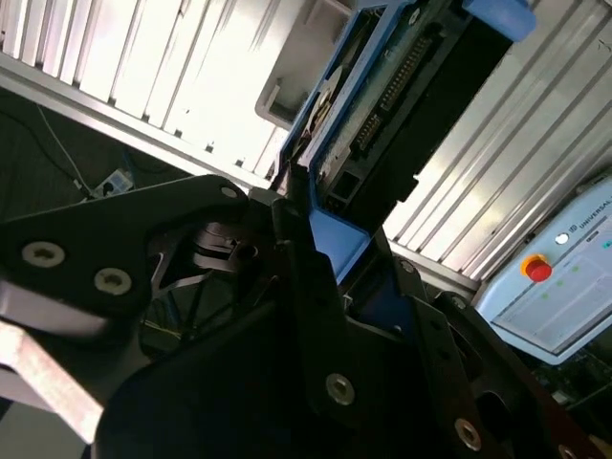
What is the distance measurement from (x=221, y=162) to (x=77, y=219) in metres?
0.409

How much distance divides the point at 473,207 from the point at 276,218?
0.469 meters

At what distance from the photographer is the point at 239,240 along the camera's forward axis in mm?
107

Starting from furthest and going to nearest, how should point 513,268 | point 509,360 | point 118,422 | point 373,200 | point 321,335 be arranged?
point 513,268
point 373,200
point 509,360
point 321,335
point 118,422

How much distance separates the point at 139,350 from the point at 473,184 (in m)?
0.504

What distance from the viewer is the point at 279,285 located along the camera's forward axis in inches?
3.46

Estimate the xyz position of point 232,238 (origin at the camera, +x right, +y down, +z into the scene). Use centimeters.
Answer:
(-2.0, 0.3, 10.7)

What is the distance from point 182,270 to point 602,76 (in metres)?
0.537

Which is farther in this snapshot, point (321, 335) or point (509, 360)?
point (509, 360)

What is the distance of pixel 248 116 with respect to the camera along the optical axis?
44.6 centimetres

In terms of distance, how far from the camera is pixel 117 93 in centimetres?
43.0

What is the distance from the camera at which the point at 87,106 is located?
43.2 centimetres

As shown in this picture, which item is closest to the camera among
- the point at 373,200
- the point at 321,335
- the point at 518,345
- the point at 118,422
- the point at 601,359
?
the point at 118,422

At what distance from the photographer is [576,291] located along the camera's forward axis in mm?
546

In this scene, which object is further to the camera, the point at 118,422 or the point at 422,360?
the point at 422,360

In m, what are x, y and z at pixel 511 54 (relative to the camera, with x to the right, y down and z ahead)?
(0.232, -0.194, 0.421)

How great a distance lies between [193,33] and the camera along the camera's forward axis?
401 millimetres

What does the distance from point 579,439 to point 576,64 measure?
484mm

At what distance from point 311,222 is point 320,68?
33.7cm

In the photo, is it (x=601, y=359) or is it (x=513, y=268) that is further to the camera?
(x=601, y=359)

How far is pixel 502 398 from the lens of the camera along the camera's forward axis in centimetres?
9.5

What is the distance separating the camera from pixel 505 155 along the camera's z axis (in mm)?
478

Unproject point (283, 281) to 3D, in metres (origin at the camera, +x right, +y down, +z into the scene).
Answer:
(-0.005, 0.012, 0.086)
